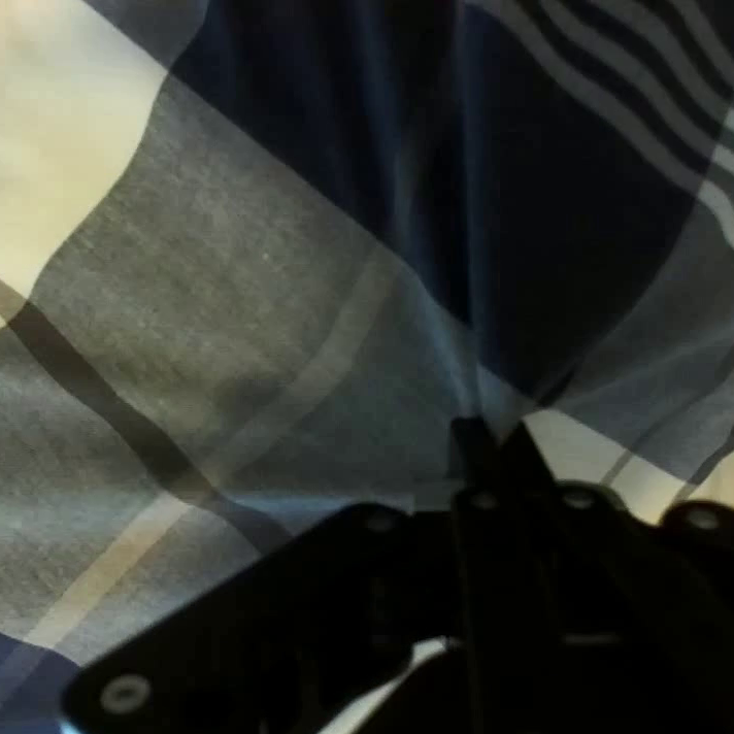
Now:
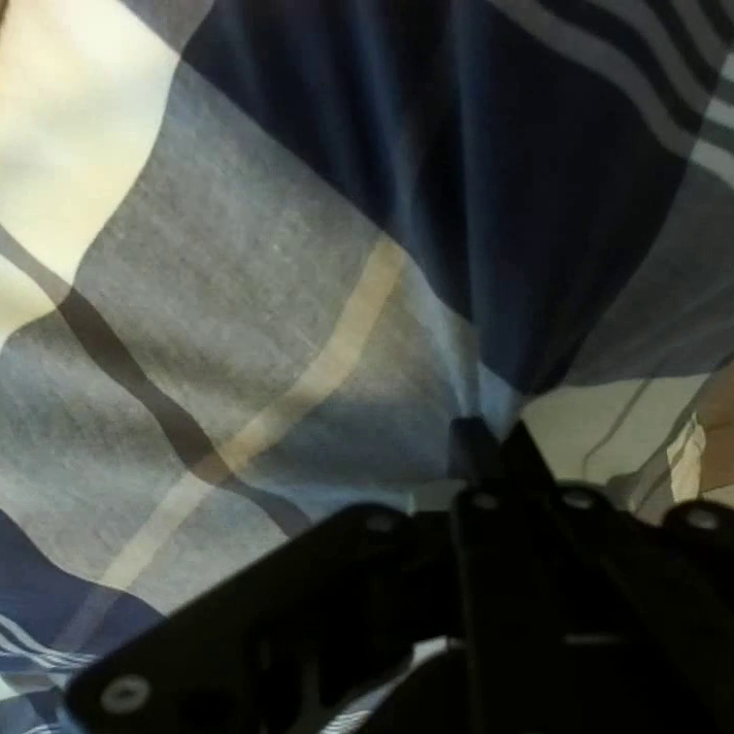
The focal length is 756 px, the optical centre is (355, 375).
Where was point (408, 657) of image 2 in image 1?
on the gripper
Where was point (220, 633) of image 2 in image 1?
on the gripper
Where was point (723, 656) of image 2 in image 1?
on the gripper
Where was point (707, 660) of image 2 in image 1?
on the gripper
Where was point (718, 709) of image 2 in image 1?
on the gripper
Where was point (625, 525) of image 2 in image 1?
on the gripper
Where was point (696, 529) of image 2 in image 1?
on the gripper
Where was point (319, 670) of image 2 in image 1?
on the gripper
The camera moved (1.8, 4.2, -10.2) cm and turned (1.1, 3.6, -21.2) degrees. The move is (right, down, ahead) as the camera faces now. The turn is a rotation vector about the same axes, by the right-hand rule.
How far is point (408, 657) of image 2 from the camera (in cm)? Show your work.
In image 1: it moves with the camera, so can't triangulate
Depth ≈ 12.7 cm
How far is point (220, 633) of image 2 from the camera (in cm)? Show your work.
In image 1: it moves with the camera, so can't triangulate
Depth ≈ 9.5 cm
